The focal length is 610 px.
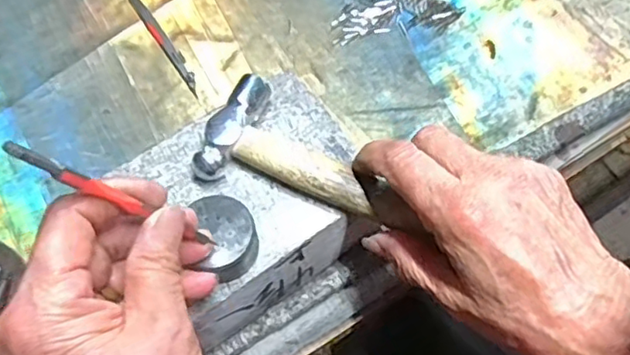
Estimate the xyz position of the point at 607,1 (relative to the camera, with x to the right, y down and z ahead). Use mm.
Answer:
(212, -128, 448)

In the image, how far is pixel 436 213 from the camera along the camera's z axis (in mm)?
244

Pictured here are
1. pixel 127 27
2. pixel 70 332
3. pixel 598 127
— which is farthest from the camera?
pixel 127 27

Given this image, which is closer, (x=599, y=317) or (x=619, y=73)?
(x=599, y=317)

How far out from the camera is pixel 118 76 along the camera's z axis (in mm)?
426

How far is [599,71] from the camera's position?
41.7 centimetres

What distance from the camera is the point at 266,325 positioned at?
336mm

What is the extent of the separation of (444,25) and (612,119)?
12.9 centimetres

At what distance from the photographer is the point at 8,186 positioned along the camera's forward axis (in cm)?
38.4

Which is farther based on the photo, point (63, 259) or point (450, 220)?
point (450, 220)

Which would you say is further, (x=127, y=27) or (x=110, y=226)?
(x=127, y=27)

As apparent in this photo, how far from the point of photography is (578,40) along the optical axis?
43.2cm

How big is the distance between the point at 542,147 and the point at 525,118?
0.028 metres

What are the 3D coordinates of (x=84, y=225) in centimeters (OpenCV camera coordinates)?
(-8.3, 1.7, 21.7)

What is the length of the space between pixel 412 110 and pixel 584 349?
0.688 ft

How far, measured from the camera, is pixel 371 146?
0.280m

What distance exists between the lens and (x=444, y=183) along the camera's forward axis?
9.70 inches

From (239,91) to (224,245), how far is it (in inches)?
3.53

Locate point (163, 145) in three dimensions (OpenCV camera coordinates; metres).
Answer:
(-0.083, -0.017, 0.330)

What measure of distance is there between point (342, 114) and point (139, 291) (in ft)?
0.715

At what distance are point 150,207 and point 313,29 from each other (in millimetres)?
246

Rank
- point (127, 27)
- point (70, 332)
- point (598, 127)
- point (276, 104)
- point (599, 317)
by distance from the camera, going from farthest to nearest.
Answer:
1. point (127, 27)
2. point (598, 127)
3. point (276, 104)
4. point (599, 317)
5. point (70, 332)

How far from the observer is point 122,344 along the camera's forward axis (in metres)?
0.202
